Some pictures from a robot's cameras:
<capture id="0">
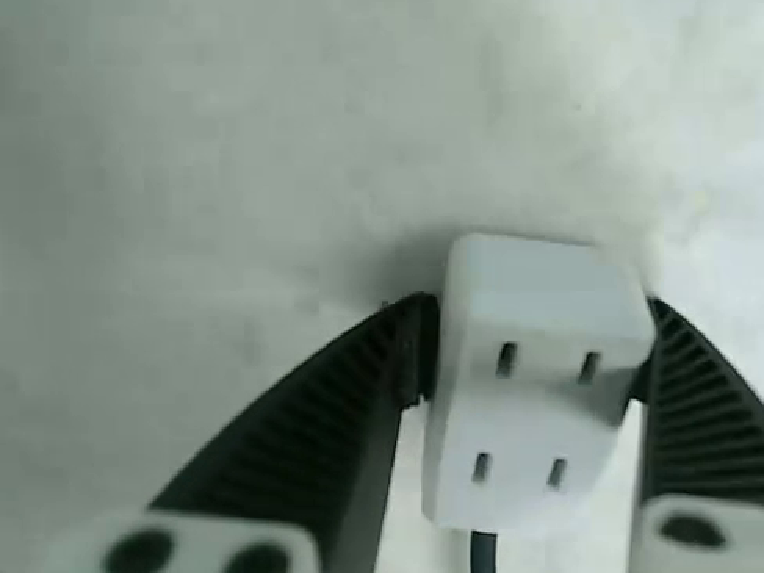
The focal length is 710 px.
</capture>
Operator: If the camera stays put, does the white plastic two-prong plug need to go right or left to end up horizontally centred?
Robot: Left
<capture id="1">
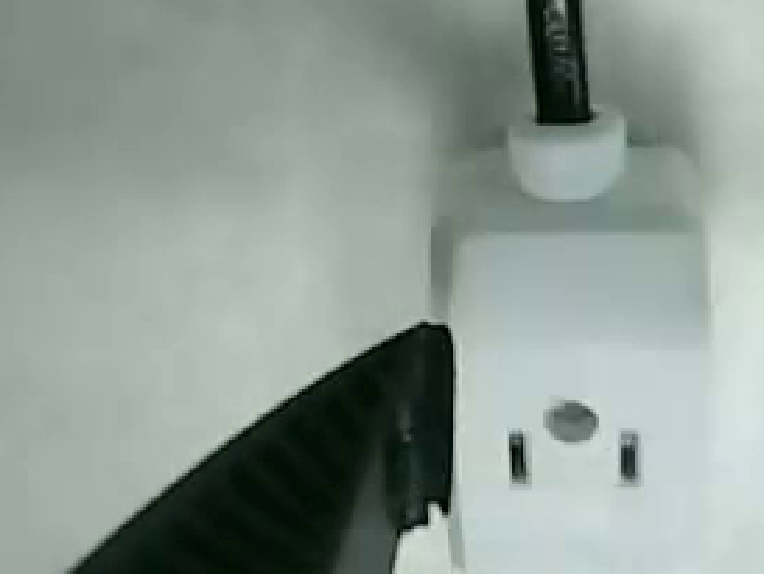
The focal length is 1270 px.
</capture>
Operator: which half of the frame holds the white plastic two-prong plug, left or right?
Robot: Right
